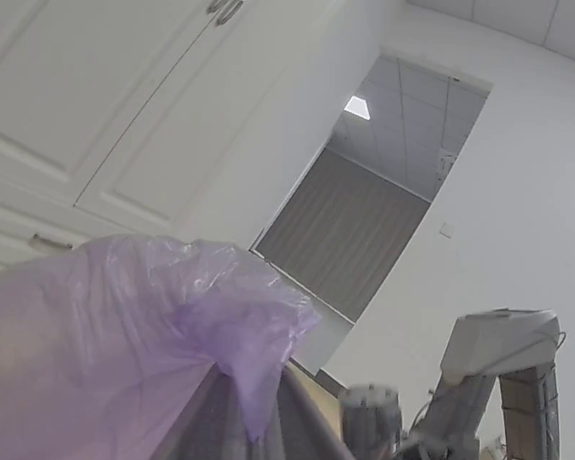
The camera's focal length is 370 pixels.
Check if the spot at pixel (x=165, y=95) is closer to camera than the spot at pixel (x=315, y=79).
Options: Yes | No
Yes
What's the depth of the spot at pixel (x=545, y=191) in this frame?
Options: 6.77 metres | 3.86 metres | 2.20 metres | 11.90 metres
2.20 metres
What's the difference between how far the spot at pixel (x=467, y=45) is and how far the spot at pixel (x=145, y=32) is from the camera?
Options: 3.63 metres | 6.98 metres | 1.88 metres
1.88 metres
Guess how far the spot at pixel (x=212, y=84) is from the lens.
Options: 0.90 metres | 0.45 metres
0.90 metres
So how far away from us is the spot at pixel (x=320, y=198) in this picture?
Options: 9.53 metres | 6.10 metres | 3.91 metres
6.10 metres
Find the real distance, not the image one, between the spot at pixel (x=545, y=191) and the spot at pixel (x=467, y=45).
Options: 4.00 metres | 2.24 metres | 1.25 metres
1.25 metres
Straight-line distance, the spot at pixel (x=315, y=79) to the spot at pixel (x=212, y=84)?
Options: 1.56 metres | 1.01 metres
1.56 metres
